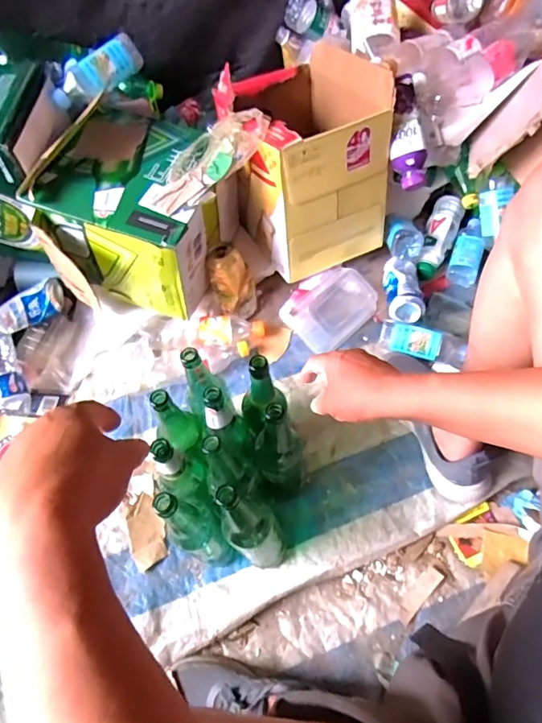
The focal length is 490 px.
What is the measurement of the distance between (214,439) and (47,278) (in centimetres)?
61.6

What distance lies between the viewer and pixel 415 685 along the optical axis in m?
0.39

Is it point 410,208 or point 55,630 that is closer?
point 55,630

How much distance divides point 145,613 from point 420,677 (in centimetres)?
47.1

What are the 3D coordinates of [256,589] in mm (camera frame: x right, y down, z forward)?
(-21, 338, 719)

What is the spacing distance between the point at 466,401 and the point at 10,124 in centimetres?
78.1

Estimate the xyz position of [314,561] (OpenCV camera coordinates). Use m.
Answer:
(0.066, 0.302, 0.732)

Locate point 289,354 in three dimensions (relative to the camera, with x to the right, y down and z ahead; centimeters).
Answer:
(3.5, -1.3, 95.0)

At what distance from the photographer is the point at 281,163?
75.9 centimetres

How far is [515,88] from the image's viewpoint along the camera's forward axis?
2.733 feet

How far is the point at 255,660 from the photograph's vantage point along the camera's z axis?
699mm

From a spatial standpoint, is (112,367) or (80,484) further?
(112,367)

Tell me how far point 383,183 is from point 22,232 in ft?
2.19

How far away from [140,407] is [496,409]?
66.0 centimetres

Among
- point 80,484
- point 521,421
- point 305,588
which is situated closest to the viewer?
point 80,484

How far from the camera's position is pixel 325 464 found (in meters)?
0.82

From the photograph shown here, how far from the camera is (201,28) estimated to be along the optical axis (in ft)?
3.31

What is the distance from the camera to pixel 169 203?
2.535ft

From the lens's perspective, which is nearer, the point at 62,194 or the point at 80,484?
the point at 80,484

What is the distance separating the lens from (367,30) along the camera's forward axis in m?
0.89

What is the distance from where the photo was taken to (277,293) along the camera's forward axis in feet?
3.29

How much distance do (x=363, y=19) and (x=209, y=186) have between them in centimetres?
46.2

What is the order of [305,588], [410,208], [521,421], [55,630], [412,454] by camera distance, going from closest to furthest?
[55,630]
[521,421]
[305,588]
[412,454]
[410,208]
